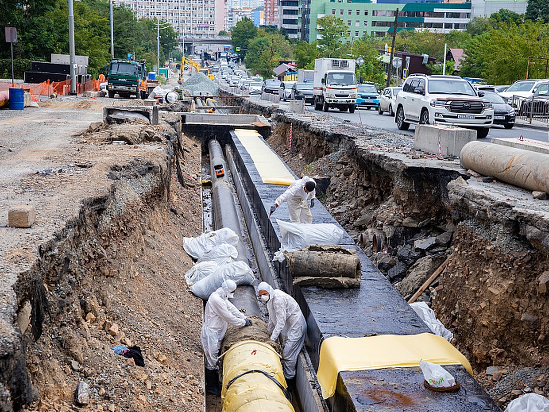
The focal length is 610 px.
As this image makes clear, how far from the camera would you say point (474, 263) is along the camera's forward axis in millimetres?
8196

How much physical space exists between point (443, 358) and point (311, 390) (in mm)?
1694

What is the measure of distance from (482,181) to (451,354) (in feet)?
12.4

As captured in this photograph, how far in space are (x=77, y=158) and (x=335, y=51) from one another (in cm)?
6316

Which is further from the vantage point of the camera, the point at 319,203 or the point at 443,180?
the point at 319,203

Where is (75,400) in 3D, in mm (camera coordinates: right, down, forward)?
(-1702, 1657, 5201)

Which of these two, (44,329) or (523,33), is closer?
(44,329)

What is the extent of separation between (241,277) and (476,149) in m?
4.46

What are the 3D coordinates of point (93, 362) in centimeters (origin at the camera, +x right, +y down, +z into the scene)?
(-174, 151, 587)

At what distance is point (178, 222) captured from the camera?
13782mm

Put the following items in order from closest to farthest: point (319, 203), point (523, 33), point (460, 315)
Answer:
point (460, 315)
point (319, 203)
point (523, 33)

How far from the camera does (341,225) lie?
547 inches

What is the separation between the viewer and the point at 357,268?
8.91 metres

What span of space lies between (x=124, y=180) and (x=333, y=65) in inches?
1112

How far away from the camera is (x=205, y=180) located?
67.7ft

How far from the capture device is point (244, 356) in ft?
23.7

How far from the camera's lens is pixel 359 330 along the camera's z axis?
7431 mm

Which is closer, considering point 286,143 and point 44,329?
point 44,329

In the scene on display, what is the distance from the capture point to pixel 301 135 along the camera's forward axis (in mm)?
22592

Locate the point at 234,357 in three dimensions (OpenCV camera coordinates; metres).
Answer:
(-0.49, 1.83, 7.36)

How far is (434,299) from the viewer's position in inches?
352

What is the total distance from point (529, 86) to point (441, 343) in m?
24.7

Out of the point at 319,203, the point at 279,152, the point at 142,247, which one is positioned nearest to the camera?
the point at 142,247
